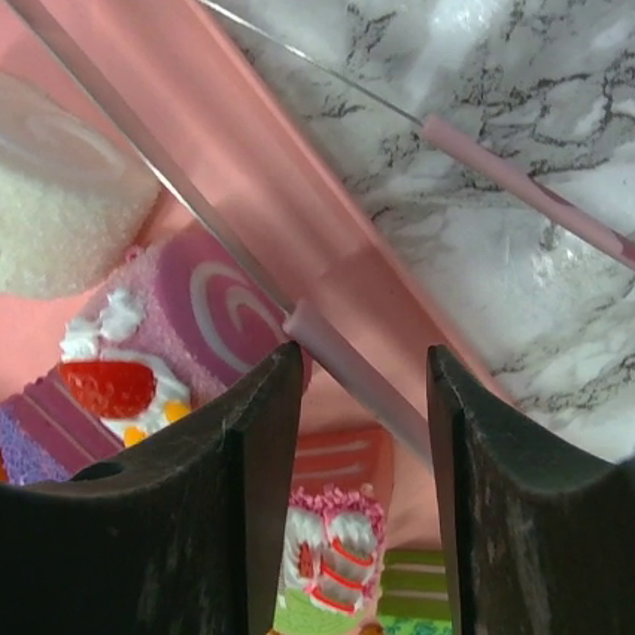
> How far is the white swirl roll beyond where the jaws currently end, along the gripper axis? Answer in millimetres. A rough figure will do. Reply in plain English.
18mm along the approach axis.
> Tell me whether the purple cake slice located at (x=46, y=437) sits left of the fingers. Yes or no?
Yes
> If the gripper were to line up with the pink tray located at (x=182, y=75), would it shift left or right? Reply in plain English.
Left, I think.
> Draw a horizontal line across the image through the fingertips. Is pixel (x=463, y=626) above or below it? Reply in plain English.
Pixel (x=463, y=626) appears below the fingertips in the image.
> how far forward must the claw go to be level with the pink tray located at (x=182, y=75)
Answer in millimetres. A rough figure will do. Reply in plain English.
66mm or so.
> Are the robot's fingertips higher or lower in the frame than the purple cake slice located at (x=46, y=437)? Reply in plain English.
In the frame, the robot's fingertips appear higher than the purple cake slice located at (x=46, y=437).
